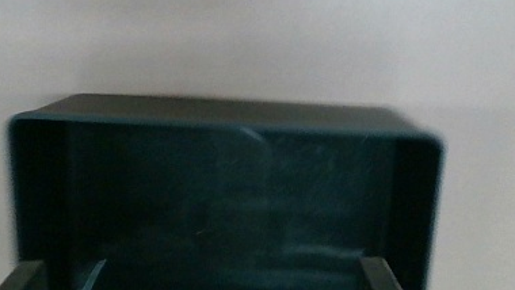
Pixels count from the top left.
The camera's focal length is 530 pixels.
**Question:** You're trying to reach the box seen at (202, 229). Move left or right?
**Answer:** left

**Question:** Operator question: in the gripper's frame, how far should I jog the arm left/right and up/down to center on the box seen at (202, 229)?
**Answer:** left 0.019 m / down 0.119 m

